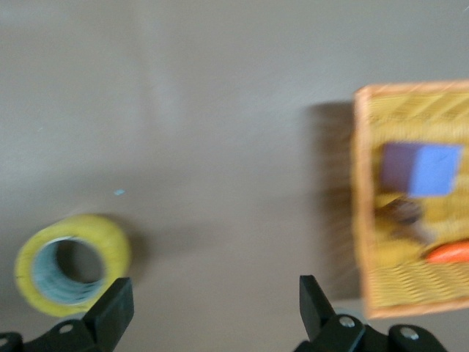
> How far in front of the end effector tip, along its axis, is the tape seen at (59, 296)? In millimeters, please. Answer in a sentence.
Only counting the approach direction, the tape seen at (59, 296) is forward of the fingertip plane by 157mm.
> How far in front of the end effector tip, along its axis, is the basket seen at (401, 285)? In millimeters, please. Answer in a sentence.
Only counting the approach direction, the basket seen at (401, 285) is forward of the fingertip plane by 202mm.
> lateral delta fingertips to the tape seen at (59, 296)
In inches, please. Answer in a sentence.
In the left-right direction, the tape seen at (59, 296) is displaced from the claw by 7.7in to the left.
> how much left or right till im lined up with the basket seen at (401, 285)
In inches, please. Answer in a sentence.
The lateral move that lines the hand up with the basket seen at (401, 285) is 9.3in to the right.
